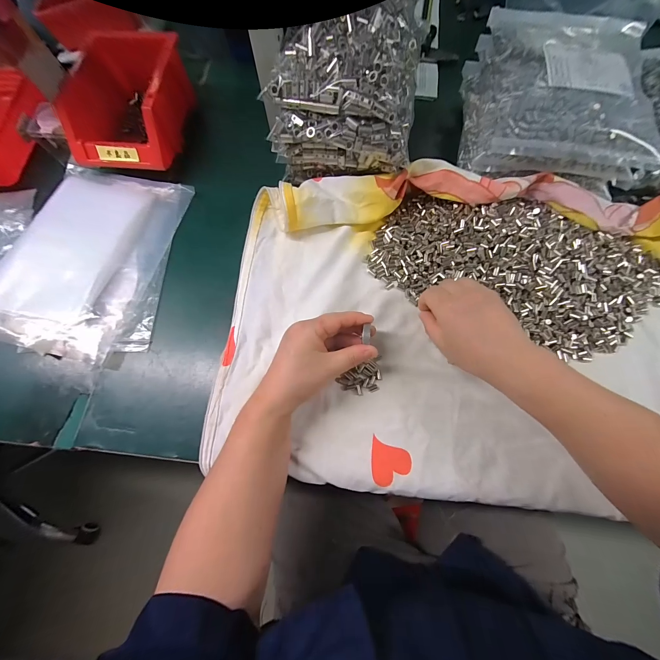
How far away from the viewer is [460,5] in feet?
1.719

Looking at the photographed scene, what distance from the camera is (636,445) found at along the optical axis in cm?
20.8

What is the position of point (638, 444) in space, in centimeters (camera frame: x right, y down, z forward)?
(22.7, 8.4, 20.7)

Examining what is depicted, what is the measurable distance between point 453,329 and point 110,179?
0.499m

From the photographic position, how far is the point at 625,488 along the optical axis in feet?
0.701

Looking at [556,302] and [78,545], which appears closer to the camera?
[556,302]

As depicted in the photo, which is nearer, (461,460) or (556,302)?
(461,460)

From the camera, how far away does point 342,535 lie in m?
0.401

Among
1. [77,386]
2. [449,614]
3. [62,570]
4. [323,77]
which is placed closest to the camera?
[449,614]

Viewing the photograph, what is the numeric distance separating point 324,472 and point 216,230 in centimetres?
33.5

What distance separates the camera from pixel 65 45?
1.548ft

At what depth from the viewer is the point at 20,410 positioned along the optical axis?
12.51 inches

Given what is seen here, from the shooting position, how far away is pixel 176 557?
0.236 metres

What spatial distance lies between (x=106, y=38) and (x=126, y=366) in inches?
17.36

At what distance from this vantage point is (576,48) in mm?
330

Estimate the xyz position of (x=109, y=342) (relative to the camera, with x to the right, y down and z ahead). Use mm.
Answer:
(-259, 15, 330)

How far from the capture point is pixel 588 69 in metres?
0.317

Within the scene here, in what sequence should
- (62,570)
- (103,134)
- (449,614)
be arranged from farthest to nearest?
1. (62,570)
2. (103,134)
3. (449,614)

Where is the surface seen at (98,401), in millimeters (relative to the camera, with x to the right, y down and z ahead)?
(-258, 79, 313)

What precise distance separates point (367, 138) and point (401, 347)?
0.778 feet

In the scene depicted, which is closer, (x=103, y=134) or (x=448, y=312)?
(x=448, y=312)

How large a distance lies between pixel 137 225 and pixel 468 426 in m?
0.484
